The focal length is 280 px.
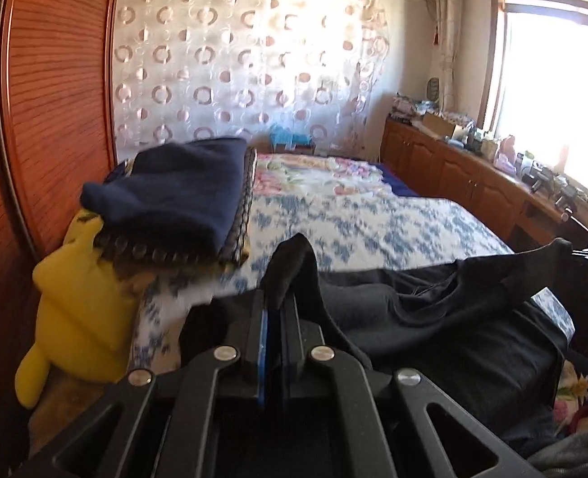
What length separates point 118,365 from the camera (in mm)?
308

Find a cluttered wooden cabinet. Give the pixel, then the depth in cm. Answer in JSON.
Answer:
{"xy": [481, 180], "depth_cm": 135.7}

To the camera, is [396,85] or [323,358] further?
[396,85]

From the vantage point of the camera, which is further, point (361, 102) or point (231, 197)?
point (361, 102)

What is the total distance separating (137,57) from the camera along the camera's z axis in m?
1.425

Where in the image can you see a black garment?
(436,311)

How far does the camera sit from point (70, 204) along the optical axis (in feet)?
2.171

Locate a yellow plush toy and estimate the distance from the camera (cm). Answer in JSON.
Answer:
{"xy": [84, 306], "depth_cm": 29.4}

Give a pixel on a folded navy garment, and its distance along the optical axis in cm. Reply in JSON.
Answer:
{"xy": [175, 198], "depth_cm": 28.1}

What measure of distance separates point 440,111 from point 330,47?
1.013 metres

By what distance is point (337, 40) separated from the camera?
171.4cm

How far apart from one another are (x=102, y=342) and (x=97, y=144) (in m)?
0.920

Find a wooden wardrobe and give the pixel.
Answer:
[8,108]

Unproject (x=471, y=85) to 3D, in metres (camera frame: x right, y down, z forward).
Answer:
(1.442, -1.183, 1.601)

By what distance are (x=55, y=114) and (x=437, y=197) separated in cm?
211.0

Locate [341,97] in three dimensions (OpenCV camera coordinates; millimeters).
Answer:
(402, -1133, 2003)

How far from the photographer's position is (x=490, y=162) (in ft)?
4.706

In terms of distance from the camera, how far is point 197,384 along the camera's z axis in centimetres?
6.1

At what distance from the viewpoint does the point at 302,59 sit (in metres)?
1.770

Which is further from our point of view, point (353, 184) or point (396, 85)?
point (396, 85)

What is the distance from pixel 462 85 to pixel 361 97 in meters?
0.898

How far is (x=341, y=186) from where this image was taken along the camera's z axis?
1.301 metres
